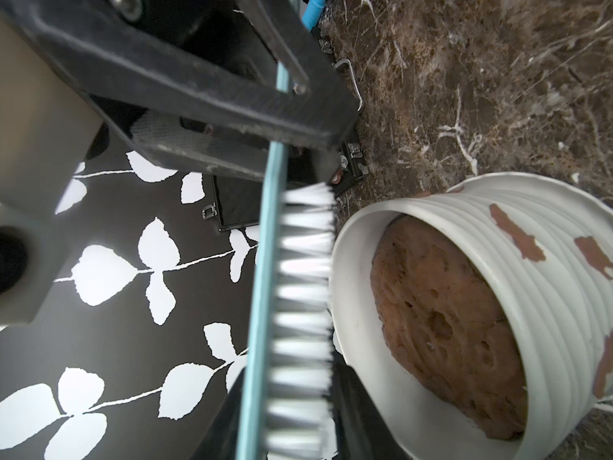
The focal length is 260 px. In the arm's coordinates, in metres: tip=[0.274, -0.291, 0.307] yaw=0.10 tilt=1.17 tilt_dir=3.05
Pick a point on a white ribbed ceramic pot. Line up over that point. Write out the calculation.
White ribbed ceramic pot: pixel (577, 282)
Where the gripper would land: (522, 291)
Gap right in the image ≈ 0.006 m
Gap up in the image ≈ -0.002 m
Image right, in the arm's axes = (cos(yaw), sin(yaw)) = (cos(0.10), sin(0.10)) = (0.995, 0.100)
Image up, in the arm's axes = (-sin(yaw), cos(yaw)) = (-0.100, 0.995)
Move = gap right · image right + gap up · image up = 0.006 · (0.995, 0.100) + (-0.002) · (-0.100, 0.995) = (0.006, -0.001) m
Goal = tip + move = (0.274, -0.291) + (0.006, -0.001) = (0.280, -0.292) m
Length of the move = √(0.006² + (-0.001)²) = 0.006 m
Lined up already (within 0.02 m)? 0.006 < 0.02, so yes
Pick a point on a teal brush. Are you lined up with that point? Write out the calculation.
Teal brush: pixel (277, 419)
Where the gripper would land: (522, 291)
Gap right in the image ≈ 0.021 m (measured parallel to the ground, though from here the point appears left of the landing spot)
Gap up in the image ≈ 0.013 m (measured parallel to the ground, though from here the point appears below the landing spot)
Image right, in the arm's axes = (cos(yaw), sin(yaw)) = (cos(0.10), sin(0.10)) = (0.995, 0.100)
Image up, in the arm's axes = (-sin(yaw), cos(yaw)) = (-0.100, 0.995)
Move = gap right · image right + gap up · image up = 0.021 · (0.995, 0.100) + 0.013 · (-0.100, 0.995) = (0.020, 0.015) m
Goal = tip + move = (0.274, -0.291) + (0.020, 0.015) = (0.294, -0.276) m
Length of the move = √(0.020² + 0.015²) = 0.025 m
Lined up (within 0.02 m)? 0.025 ≥ 0.02, so no
